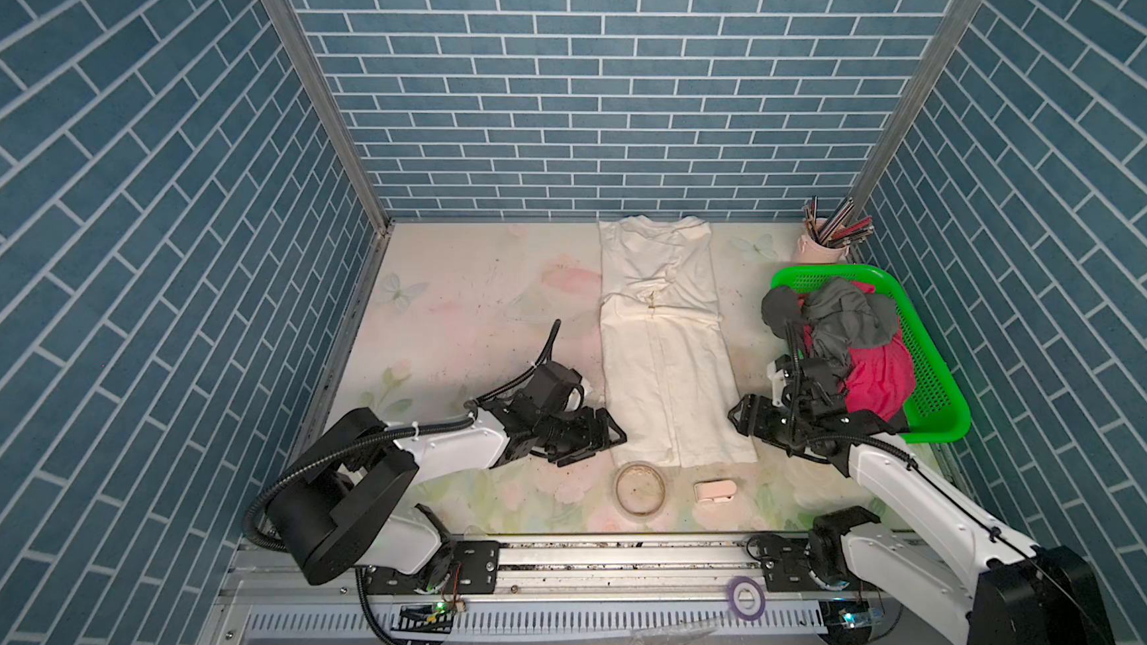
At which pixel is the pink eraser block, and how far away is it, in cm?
(723, 491), 80.7 cm
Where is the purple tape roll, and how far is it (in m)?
(736, 586), 0.729 m
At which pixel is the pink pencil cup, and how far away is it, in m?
(808, 250), 1.062 m
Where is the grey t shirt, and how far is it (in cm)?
(847, 316), 90.9 cm
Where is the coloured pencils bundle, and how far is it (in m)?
(836, 228), 1.077 m
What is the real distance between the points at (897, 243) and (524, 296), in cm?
83.6
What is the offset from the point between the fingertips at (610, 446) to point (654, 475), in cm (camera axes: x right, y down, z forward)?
7.5, 4.4, -1.5
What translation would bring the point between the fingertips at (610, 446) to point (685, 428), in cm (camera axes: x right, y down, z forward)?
14.0, -1.5, 4.8
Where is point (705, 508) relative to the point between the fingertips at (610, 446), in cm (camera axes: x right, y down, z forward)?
15.8, 9.2, -3.5
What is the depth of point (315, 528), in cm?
42.9
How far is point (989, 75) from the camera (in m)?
0.826
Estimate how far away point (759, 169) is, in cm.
115.4
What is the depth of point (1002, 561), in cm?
43.2
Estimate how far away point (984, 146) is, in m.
0.836
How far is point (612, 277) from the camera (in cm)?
111.2
